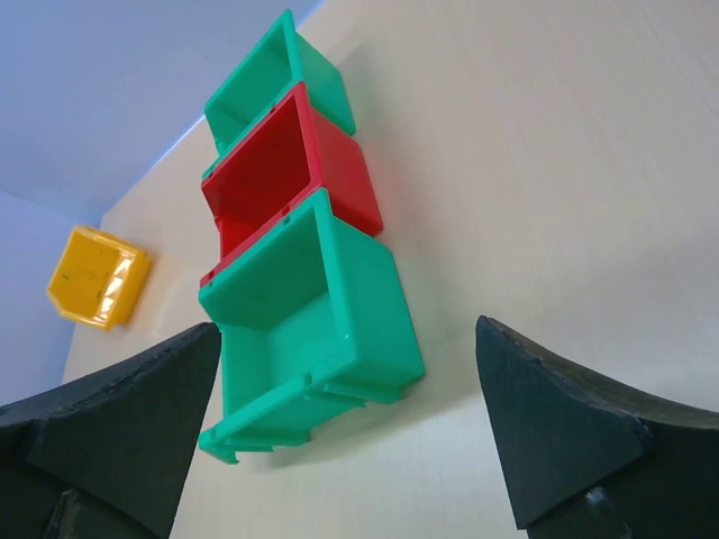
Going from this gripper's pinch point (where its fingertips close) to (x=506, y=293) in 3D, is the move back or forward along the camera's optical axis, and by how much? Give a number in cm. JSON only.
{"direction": "forward", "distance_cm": 10.5}

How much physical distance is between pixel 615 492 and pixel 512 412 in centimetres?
4.6

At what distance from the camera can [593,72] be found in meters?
0.261

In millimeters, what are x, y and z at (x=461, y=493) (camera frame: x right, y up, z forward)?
(53, -118, 235)

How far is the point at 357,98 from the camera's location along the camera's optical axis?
0.413m

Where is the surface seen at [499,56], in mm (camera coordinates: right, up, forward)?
(98, 154, 314)

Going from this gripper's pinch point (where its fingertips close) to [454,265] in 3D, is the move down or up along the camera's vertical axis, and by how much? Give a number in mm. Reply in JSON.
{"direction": "up", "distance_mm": 24}

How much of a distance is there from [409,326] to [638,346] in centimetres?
12.8

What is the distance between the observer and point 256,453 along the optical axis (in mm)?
351

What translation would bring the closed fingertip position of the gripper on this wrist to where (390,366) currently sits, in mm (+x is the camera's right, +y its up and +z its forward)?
(21, -33, 98)

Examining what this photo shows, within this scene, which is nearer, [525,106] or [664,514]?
[664,514]

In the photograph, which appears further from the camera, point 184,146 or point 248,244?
point 184,146

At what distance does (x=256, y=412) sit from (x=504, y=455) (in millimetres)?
172

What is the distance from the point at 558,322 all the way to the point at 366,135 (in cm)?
23.5

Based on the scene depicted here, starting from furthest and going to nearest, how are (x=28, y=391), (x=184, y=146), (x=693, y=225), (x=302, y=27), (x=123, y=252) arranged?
(x=28, y=391), (x=184, y=146), (x=123, y=252), (x=302, y=27), (x=693, y=225)

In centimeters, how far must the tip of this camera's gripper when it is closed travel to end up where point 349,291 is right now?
9.7

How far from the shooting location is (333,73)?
420 millimetres

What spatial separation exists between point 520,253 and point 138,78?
62.4 cm

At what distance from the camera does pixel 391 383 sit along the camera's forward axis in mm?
267

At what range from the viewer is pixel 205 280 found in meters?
0.344

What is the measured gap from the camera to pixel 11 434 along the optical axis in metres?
0.062

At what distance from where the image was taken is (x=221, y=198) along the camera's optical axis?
42.1 centimetres

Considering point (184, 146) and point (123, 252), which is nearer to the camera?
point (123, 252)

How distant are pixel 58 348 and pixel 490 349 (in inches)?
35.78

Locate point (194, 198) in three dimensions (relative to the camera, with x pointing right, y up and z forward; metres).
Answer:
(-0.222, 0.099, 0.588)

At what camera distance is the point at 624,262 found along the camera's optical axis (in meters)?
0.218

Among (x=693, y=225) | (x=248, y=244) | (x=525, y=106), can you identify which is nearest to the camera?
(x=693, y=225)
